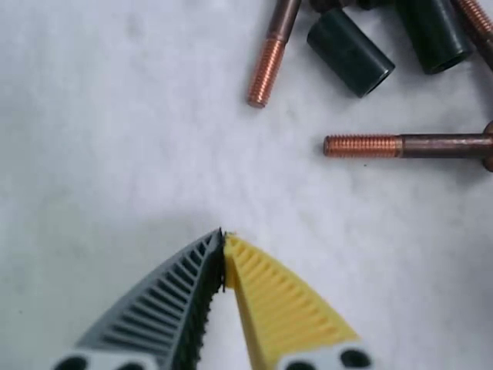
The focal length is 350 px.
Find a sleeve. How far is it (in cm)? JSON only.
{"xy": [350, 52], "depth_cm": 12.9}
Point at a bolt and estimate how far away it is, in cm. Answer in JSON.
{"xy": [408, 144], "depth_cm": 13.0}
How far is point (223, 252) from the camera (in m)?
0.117
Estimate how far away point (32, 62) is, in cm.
14.5
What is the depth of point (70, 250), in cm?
13.7
